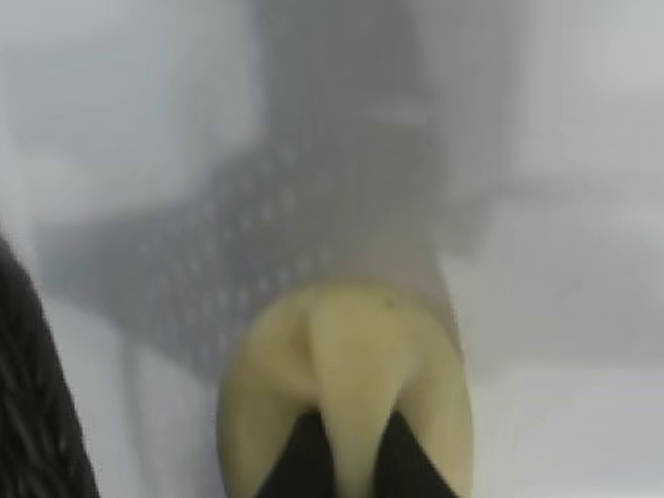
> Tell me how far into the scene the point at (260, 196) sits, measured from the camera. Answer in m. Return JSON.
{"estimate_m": 0.161}
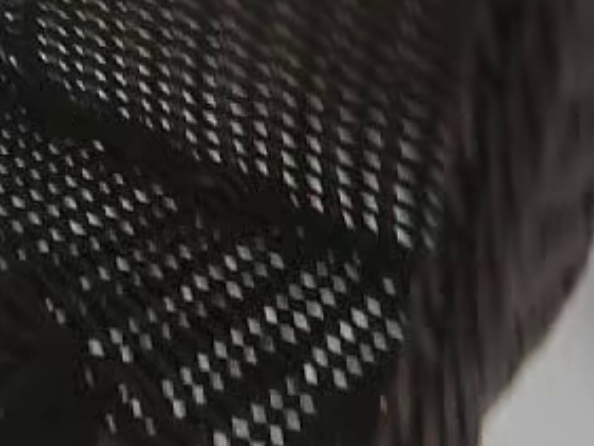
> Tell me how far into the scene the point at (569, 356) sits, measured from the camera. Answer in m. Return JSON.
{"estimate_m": 0.307}
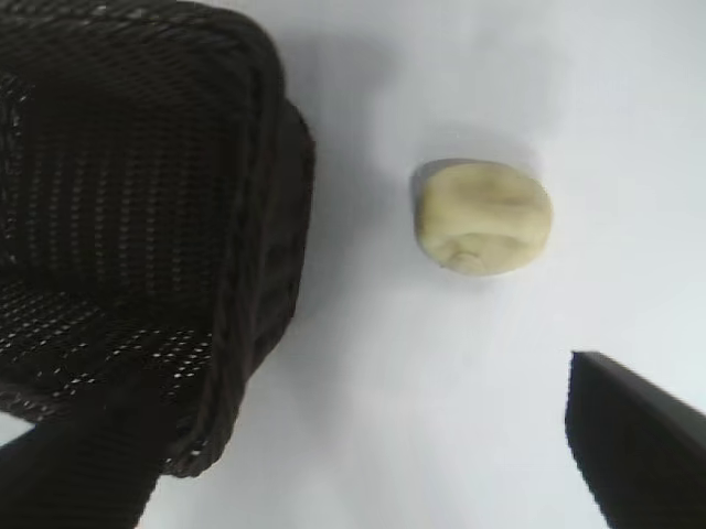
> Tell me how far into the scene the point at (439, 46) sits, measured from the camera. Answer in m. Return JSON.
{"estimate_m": 0.286}
